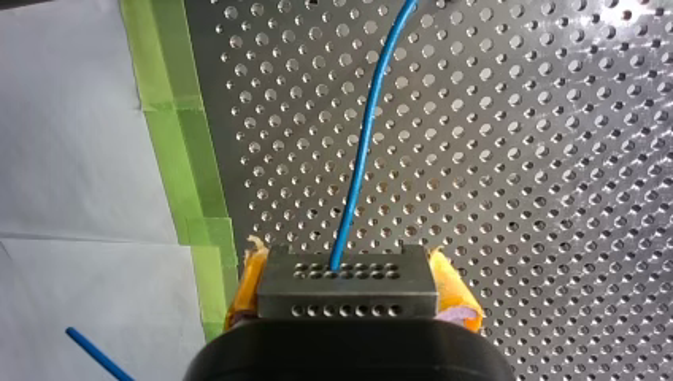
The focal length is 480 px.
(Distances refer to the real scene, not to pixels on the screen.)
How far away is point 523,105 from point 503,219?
0.090 m

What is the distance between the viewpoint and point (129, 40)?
14.35 inches

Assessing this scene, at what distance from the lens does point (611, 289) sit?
0.392 m

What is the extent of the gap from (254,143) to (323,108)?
6.3 cm

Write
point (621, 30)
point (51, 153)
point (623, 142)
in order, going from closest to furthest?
1. point (621, 30)
2. point (623, 142)
3. point (51, 153)

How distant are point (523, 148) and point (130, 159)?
31.4 centimetres

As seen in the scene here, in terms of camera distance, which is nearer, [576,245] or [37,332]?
[576,245]

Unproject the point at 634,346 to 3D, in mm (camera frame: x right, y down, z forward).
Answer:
(252, 122, 408)

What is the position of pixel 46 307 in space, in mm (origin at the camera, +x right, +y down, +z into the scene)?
(-291, 103, 478)

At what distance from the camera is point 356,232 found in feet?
1.312

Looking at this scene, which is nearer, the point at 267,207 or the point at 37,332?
the point at 267,207

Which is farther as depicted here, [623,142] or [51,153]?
[51,153]

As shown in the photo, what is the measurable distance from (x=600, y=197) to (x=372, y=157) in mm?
176

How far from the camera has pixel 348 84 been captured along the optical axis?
35.8 centimetres

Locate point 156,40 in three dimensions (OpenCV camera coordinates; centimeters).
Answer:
(-13.7, -12.3, 36.2)

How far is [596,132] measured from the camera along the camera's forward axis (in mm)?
349

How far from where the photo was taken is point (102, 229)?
1.414 ft

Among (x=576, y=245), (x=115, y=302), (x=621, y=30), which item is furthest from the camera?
(x=115, y=302)

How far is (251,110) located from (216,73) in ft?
0.122

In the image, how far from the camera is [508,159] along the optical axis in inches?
14.29

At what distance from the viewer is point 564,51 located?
0.332m

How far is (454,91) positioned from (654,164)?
15.7cm

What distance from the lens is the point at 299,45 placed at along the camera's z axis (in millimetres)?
351
